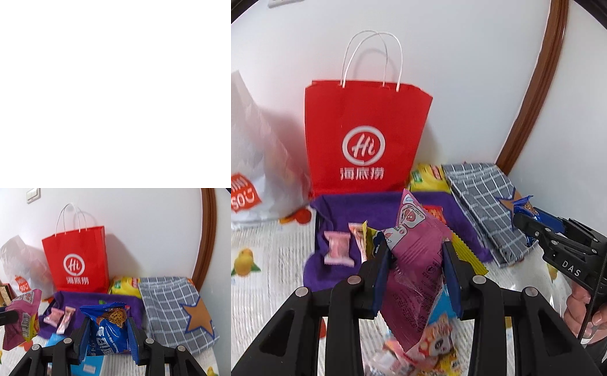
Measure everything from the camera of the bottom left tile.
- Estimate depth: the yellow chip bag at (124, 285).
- 17.3 inches
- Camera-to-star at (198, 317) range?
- 11.5 inches
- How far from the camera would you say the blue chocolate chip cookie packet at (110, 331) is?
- 3.9 inches
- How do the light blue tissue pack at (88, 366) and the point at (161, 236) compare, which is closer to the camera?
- the light blue tissue pack at (88, 366)
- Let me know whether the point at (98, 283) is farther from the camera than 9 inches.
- yep
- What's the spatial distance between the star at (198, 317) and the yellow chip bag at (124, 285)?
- 12.6 inches
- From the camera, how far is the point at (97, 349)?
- 3.7 inches
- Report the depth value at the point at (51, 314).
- 12.5 inches
